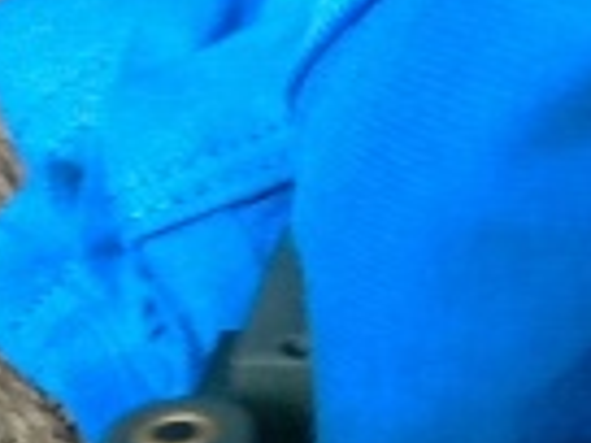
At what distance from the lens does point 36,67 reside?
4.46 inches

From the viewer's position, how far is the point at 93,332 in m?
0.107

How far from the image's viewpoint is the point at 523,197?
0.215 ft

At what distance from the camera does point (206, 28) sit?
0.107 m

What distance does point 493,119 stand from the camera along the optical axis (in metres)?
0.066

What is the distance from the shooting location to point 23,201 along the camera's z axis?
0.370 feet

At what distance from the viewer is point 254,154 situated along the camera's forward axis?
9.8 cm

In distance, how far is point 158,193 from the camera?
0.099 metres
